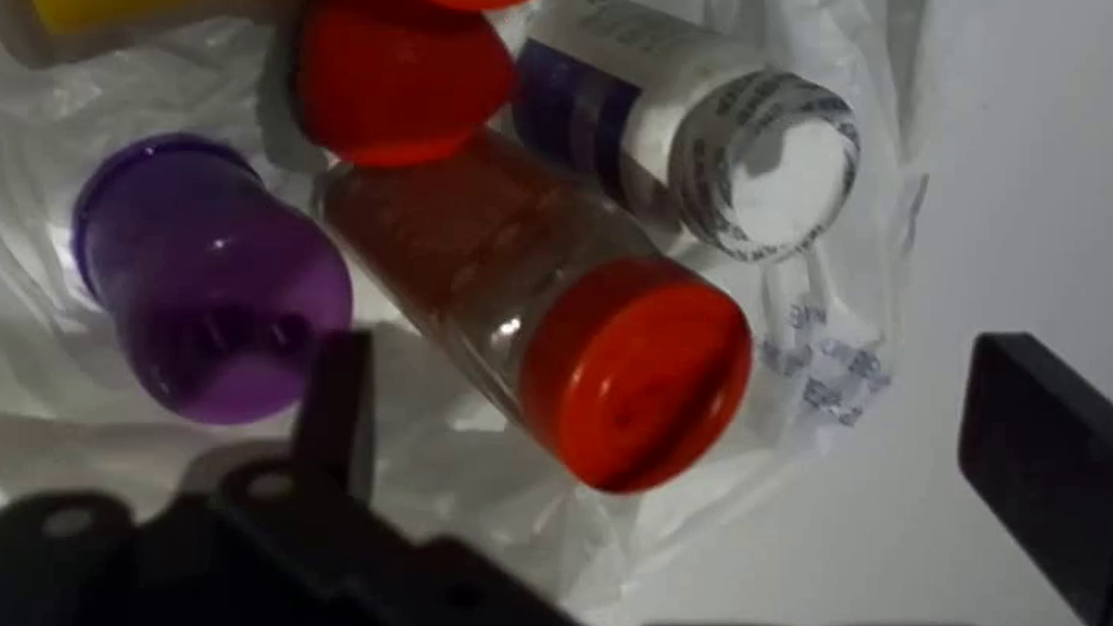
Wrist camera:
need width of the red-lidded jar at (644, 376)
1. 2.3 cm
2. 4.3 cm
2. 4.3 cm
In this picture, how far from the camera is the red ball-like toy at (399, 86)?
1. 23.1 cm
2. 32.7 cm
1. 23.1 cm
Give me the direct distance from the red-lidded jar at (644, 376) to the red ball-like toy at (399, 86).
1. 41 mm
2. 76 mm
2. 76 mm
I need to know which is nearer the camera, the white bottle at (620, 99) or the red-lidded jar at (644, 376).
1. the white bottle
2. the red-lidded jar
2. the red-lidded jar
